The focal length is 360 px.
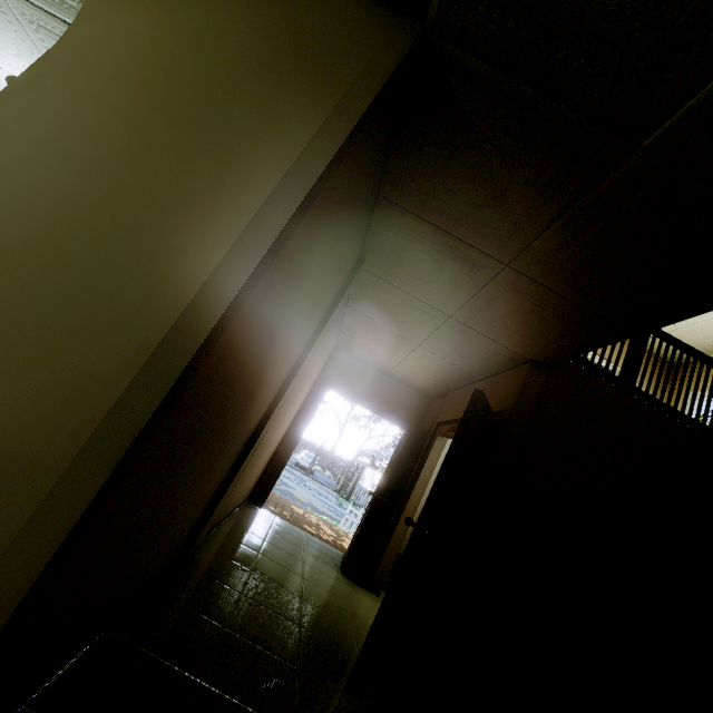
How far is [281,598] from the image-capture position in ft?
9.48

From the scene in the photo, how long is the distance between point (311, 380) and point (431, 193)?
3.42 meters

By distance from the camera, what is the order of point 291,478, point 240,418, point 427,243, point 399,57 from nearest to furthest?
point 399,57 → point 240,418 → point 427,243 → point 291,478

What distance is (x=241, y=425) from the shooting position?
2.15 metres

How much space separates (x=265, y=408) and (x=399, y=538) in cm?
290

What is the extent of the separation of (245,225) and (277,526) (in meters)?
4.79

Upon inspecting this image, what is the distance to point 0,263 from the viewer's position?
1.02 meters

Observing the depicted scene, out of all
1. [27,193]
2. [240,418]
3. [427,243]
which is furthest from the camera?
[427,243]

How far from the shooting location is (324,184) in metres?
1.31

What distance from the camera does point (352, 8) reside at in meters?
1.43

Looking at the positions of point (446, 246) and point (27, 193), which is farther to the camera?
point (446, 246)

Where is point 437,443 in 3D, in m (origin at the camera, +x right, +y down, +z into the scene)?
(1.09, 1.19, 4.83)

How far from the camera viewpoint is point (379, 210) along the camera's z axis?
2551 millimetres

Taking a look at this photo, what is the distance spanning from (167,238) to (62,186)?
0.36 meters

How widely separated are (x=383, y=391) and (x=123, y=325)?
206 inches

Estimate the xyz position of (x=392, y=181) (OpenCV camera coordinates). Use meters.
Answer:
(0.23, -1.11, 2.25)

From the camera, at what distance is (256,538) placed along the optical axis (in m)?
3.99

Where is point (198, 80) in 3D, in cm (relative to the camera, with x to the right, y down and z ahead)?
(-55, -97, 125)

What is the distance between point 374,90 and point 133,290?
112 cm

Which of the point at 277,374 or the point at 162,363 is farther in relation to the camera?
the point at 277,374

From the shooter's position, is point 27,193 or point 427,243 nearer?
point 27,193

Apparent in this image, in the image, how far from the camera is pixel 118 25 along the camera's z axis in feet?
4.15

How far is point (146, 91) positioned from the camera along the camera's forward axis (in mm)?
1213
